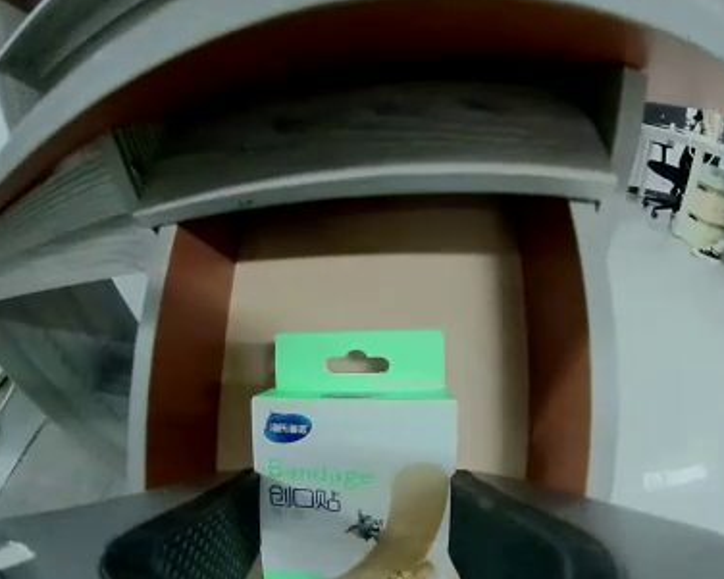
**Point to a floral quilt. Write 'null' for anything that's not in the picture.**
null

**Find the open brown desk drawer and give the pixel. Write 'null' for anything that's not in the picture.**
549,347

